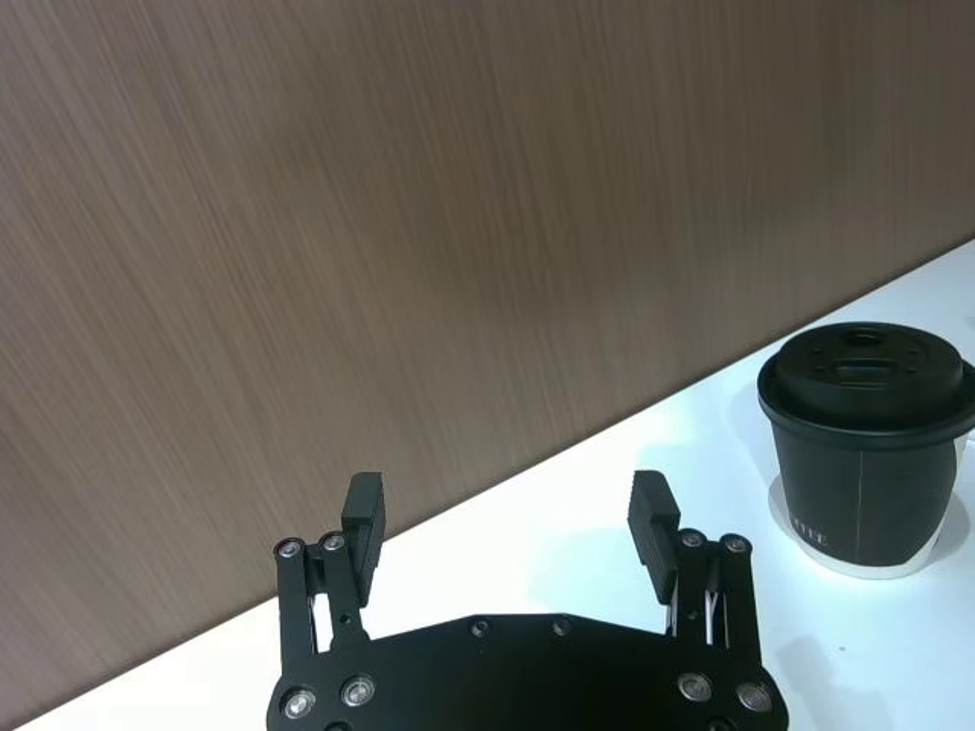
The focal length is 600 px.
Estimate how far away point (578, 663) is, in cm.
11.6
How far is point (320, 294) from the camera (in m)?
0.349
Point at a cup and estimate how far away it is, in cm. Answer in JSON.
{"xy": [870, 442], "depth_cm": 24.2}
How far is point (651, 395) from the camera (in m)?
0.484
